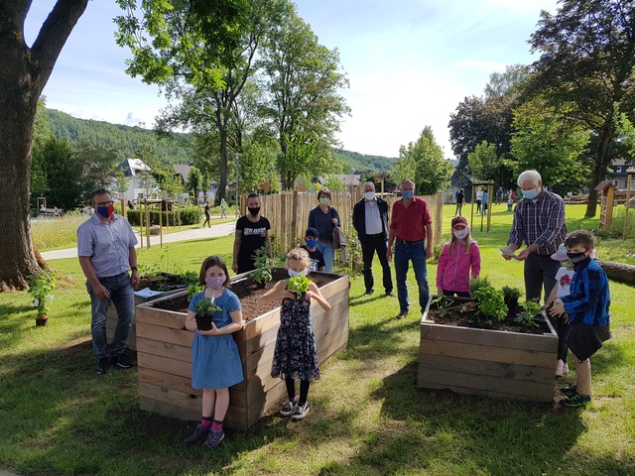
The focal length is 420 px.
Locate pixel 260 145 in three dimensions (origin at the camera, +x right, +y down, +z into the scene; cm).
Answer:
(-559, -910, 4144)

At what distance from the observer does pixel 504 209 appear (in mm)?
33312

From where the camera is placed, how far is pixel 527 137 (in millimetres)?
24312

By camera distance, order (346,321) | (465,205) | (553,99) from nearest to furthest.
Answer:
(346,321) < (553,99) < (465,205)

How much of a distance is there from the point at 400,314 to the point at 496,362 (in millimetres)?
2585

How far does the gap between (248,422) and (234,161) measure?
46.5m

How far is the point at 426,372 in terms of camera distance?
4.05m

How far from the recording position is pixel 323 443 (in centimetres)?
329

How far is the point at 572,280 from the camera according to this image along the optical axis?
3615mm

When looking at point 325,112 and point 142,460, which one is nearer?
point 142,460

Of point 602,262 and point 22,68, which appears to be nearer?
point 22,68

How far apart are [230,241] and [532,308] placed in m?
15.5

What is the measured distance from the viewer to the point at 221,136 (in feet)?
138

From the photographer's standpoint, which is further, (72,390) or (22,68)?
(22,68)

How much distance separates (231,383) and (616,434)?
3010 mm

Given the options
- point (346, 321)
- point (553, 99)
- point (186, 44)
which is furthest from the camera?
point (553, 99)

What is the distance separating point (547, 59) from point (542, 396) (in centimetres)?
2312

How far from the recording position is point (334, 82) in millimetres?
42000

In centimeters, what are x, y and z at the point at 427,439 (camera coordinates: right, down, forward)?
(85, 157, 329)

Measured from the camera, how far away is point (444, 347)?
13.0 ft

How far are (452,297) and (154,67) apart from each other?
9.54 meters

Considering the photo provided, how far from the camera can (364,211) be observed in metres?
7.21

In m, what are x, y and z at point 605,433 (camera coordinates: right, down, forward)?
(2.24, 1.53, 3.29)
